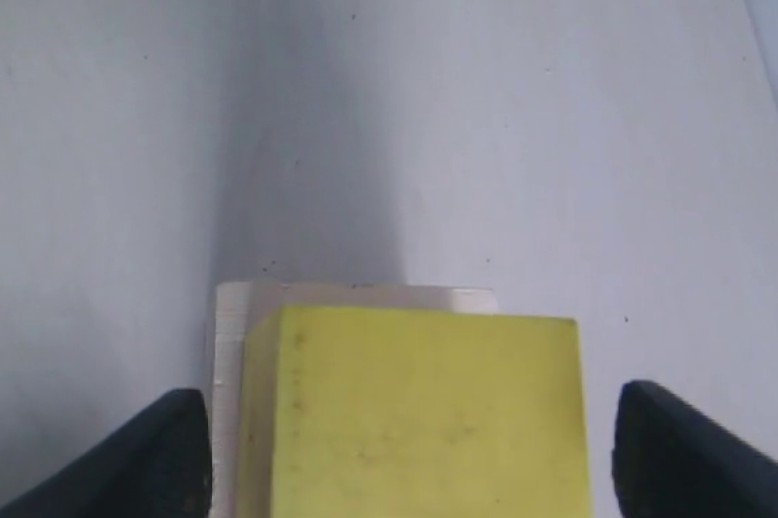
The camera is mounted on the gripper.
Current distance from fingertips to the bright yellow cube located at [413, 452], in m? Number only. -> 0.003
